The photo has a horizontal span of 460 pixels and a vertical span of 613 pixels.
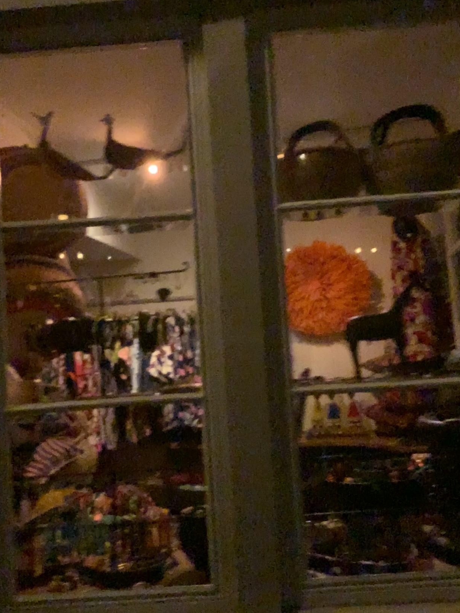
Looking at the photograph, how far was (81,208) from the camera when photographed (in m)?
2.67

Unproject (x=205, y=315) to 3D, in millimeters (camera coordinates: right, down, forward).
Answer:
(-62, 23, 1534)

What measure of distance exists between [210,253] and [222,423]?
1.38ft

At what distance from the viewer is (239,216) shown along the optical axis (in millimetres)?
1522

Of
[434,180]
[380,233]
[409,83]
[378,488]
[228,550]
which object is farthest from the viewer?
[380,233]

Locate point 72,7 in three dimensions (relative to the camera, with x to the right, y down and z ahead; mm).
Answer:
(-404, -768, 1548)

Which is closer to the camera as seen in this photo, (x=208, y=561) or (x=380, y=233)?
(x=208, y=561)

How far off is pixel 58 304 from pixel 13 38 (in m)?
0.97

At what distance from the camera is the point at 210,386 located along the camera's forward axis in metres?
1.51

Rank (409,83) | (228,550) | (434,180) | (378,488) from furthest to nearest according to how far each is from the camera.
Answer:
(409,83) > (378,488) > (434,180) > (228,550)

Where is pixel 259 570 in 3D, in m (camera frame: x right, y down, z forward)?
(0.07, 0.64, 1.47)

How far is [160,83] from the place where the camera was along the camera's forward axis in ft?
8.25

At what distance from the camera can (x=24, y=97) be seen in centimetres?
247

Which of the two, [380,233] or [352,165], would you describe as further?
[380,233]

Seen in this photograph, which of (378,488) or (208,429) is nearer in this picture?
(208,429)

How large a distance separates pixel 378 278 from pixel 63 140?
2.25 m

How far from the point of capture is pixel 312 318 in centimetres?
441

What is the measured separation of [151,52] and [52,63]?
367 mm

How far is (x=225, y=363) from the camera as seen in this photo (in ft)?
4.94

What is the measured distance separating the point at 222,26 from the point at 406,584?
1.47 metres

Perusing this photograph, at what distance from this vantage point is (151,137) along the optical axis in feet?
9.98

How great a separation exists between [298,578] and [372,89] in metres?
1.97

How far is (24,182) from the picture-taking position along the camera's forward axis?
7.50 feet
